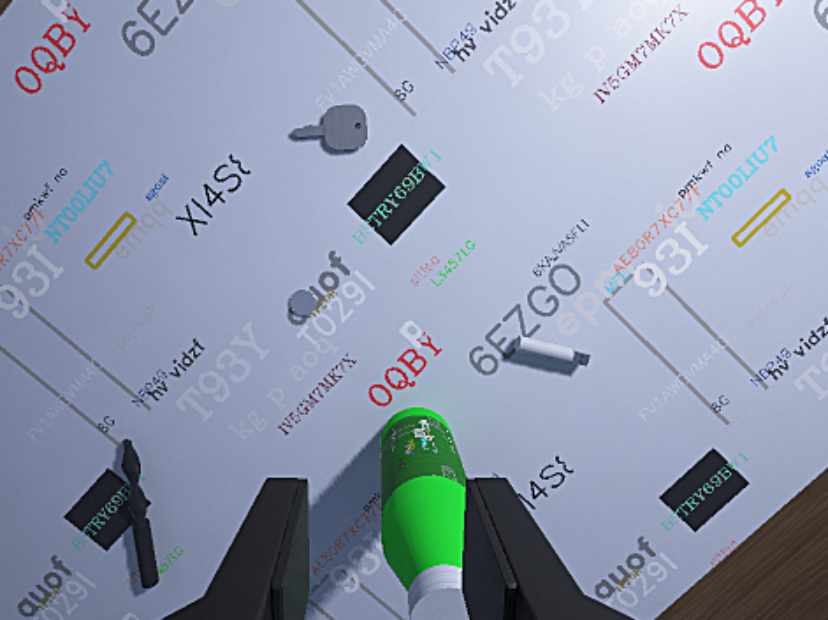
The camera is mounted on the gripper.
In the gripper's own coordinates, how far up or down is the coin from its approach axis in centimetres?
0.2 cm up relative to the gripper axis.
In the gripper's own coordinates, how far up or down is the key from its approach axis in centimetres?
11.6 cm up relative to the gripper axis.
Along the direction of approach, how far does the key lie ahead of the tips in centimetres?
24.9 cm from the fingertips.
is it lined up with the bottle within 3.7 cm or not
no
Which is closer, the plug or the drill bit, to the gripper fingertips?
Go with the plug.
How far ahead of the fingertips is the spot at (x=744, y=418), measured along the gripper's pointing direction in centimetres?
Roughly 24.3 cm ahead of the tips.
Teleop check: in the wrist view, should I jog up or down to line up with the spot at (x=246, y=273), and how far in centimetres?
2.2 cm up.
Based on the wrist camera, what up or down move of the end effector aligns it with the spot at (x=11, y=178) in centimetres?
Go 8.5 cm up.
